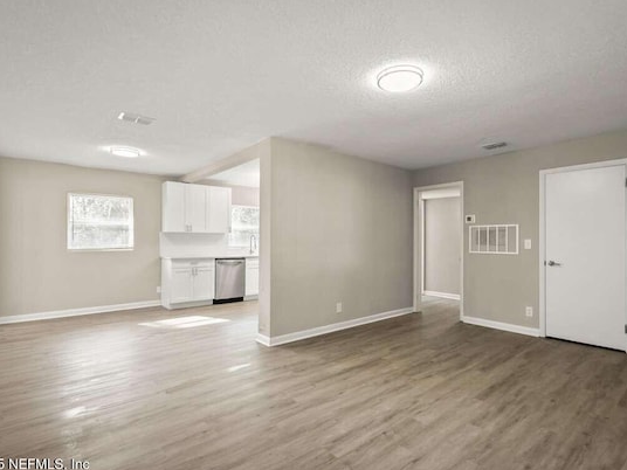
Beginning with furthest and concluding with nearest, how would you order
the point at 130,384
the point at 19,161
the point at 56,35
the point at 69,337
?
the point at 19,161
the point at 69,337
the point at 130,384
the point at 56,35

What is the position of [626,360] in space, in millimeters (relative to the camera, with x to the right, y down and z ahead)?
(3219, 1293, 3444)

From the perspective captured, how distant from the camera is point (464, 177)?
208 inches

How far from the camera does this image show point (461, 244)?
5.30 m

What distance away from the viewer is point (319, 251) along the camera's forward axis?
15.5ft

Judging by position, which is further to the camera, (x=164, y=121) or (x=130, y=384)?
(x=164, y=121)

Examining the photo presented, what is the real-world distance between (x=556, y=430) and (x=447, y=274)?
18.4 feet

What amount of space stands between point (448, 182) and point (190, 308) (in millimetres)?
4981

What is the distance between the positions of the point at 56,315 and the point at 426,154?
625cm

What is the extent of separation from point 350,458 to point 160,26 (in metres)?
2.69

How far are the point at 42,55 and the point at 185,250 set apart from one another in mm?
4919

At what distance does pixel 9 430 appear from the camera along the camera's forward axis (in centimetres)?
241

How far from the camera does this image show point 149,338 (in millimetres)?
4562

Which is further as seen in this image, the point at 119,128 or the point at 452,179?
the point at 452,179

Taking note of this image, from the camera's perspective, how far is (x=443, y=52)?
2259 millimetres

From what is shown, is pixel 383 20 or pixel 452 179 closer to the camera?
pixel 383 20

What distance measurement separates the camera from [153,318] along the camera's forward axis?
572cm

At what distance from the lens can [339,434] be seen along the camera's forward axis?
2251 mm

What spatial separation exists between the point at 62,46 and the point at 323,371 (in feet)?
10.3

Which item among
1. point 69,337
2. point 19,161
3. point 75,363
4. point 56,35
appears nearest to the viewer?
point 56,35

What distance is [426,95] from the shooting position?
292cm

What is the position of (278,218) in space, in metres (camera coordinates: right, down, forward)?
(-0.40, -0.20, 4.30)

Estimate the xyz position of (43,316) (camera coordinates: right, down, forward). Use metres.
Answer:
(-4.18, 1.27, 5.79)
